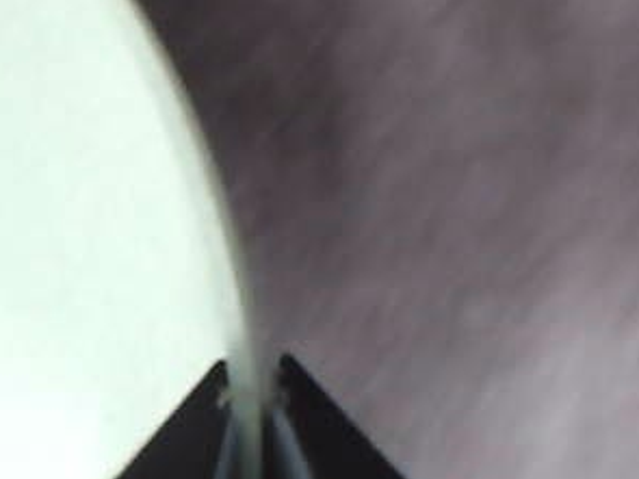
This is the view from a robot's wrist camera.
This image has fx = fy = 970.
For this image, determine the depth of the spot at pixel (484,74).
~18.8cm
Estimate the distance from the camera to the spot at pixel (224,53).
~21.0cm
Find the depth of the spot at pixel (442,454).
~19.8cm
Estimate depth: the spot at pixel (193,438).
~10.5cm
